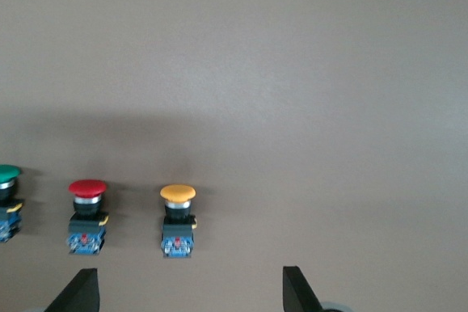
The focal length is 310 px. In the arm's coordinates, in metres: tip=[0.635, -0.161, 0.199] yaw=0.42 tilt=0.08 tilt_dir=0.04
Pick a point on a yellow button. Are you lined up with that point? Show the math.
Yellow button: pixel (174, 193)
Spot straight below the gripper: (186, 185)
Gap right in the picture ≈ -0.015 m
Gap up in the picture ≈ -0.006 m
Picture right, in the arm's axes = (cos(yaw), sin(yaw)) = (cos(0.42), sin(0.42)) = (0.913, 0.408)
Picture up, in the arm's axes = (-sin(yaw), cos(yaw)) = (-0.408, 0.913)
Move = gap right · picture right + gap up · picture up = -0.015 · (0.913, 0.408) + (-0.006) · (-0.408, 0.913) = (-0.011, -0.012) m
New position = tip + move = (0.635, -0.161) + (-0.011, -0.012) = (0.624, -0.173) m
Length of the move = √((-0.011)² + (-0.012)²) = 0.016 m
Lined up (within 0.02 m)? 0.016 < 0.02, so yes
